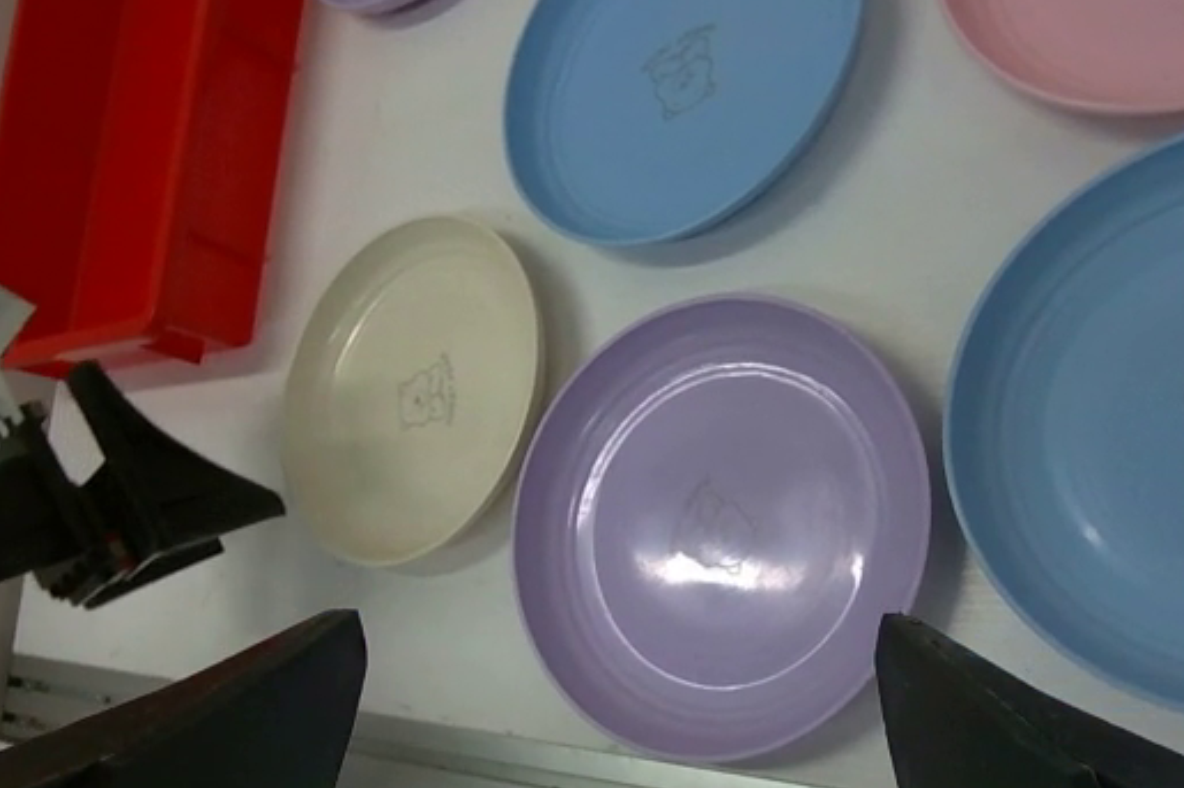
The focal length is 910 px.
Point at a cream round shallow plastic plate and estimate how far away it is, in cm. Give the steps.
Pixel: (417, 368)
Opposite edges: (357, 561), (471, 221)
Size in pixels = sqrt((471 - 357)^2 + (561 - 221)^2) = 359 px
True size: about 20.2 cm
Distance = focal length * true size / size in pixels = 910 * 20.2 / 359 = 51.2 cm
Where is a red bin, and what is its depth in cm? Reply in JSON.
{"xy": [141, 116], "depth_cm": 74.2}
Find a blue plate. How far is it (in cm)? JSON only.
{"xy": [1159, 396], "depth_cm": 31.2}
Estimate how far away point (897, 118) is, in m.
0.383
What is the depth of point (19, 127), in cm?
72.3
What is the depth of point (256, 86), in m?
0.607
